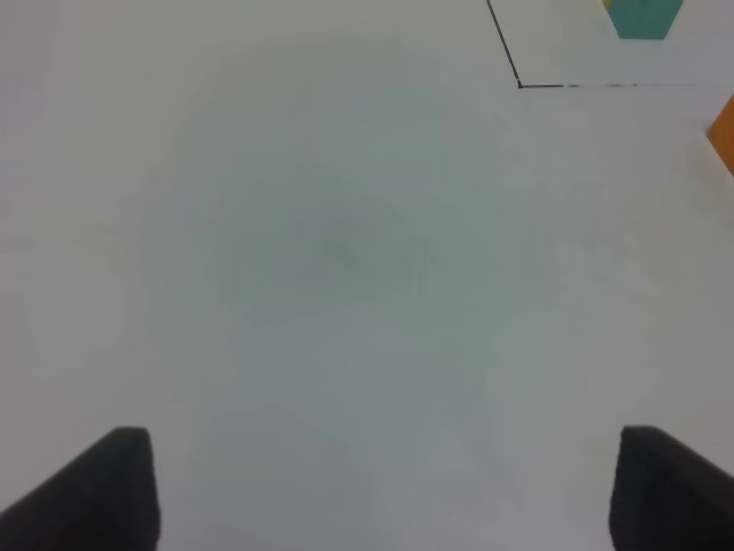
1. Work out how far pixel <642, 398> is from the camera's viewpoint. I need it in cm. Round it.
I'd say 39 cm.
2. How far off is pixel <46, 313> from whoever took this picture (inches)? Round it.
Looks like 15 in.
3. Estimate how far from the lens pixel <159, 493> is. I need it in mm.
It's 339 mm away.
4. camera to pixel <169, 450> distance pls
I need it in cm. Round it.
Maybe 35 cm.
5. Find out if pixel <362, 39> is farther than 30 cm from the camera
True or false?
True
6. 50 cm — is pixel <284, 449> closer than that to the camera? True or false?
True
